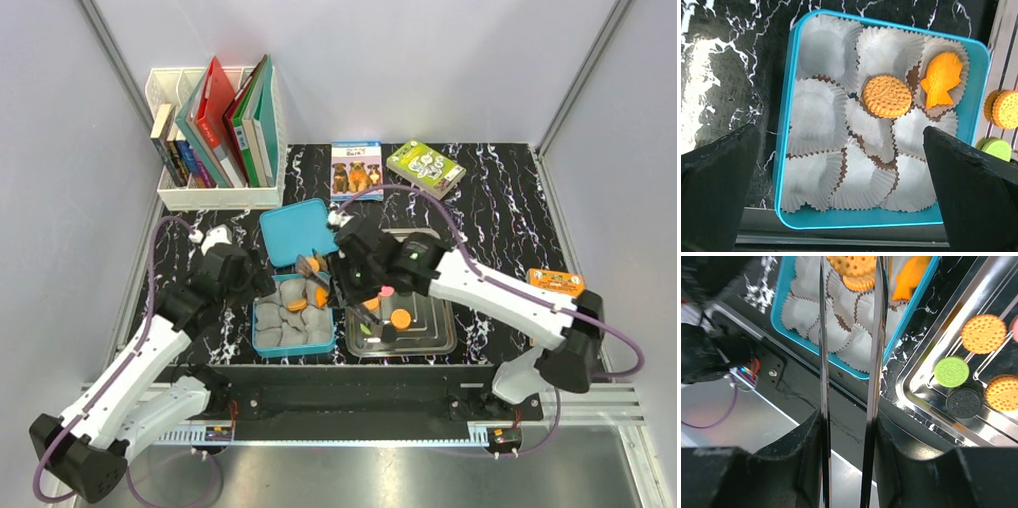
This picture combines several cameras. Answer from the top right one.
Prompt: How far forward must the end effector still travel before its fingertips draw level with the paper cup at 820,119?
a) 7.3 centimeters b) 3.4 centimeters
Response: a

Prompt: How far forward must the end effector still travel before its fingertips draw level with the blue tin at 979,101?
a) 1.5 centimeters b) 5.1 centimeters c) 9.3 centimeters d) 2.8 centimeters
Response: c

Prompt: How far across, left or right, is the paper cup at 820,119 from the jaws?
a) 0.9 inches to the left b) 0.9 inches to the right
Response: a

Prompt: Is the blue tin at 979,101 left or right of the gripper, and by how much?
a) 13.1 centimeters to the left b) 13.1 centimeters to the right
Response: b

